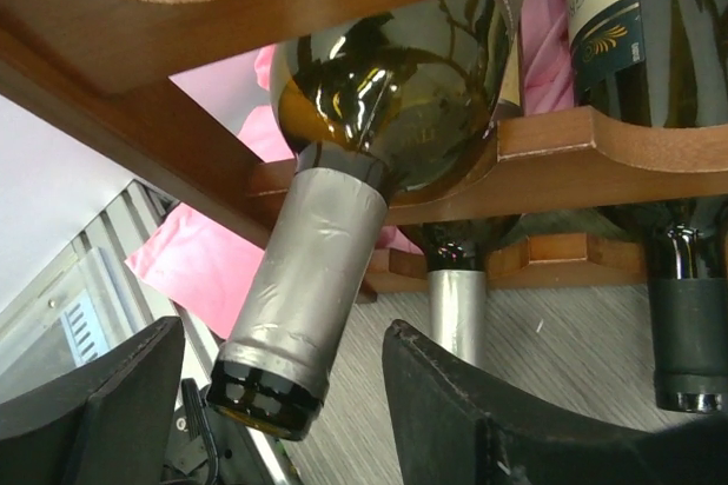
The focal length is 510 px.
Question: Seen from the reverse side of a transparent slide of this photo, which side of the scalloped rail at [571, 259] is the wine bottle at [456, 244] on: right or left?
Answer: Right.

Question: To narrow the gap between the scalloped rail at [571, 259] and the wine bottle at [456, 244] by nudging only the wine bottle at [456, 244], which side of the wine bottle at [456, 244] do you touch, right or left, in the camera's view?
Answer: Left.

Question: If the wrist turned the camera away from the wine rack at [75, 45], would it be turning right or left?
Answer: Right.

